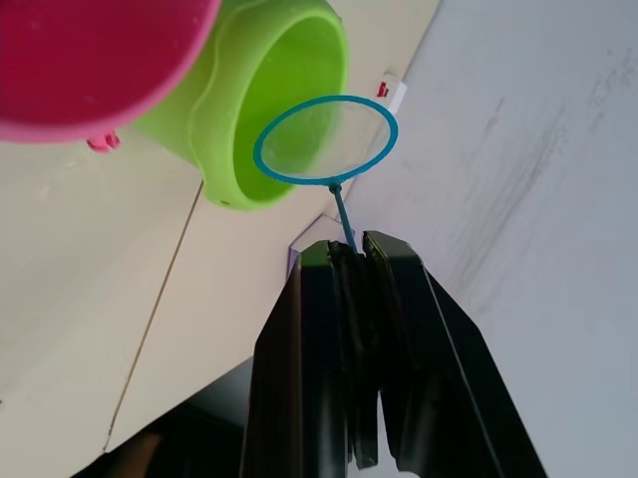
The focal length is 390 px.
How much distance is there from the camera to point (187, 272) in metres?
0.366

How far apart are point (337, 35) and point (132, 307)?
10.34 inches

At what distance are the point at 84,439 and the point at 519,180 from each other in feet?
2.096

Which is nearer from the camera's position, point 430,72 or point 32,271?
point 32,271

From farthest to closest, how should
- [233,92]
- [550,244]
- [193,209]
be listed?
1. [550,244]
2. [193,209]
3. [233,92]

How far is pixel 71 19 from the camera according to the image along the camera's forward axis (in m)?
0.151

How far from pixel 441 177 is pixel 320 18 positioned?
50.4cm

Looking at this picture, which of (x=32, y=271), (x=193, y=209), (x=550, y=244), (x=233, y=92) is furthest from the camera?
(x=550, y=244)

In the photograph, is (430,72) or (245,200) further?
(430,72)

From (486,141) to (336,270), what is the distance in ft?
2.018

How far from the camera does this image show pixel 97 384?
12.93 inches

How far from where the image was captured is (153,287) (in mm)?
333

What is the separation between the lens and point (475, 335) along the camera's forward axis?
6.6 cm

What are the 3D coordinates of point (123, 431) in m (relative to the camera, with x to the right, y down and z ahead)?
(-0.204, 0.203, 0.402)

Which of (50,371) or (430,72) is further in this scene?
(430,72)

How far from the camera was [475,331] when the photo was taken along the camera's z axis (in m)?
0.067

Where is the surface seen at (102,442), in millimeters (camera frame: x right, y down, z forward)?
(-214, 203, 380)

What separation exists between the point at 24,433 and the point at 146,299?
0.123m

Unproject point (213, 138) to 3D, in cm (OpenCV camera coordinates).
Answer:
(-4.5, -4.2, 16.7)

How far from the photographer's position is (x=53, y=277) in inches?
9.40

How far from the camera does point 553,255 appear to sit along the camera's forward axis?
585 mm

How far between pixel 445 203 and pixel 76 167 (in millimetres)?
549

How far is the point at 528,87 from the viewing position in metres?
0.576
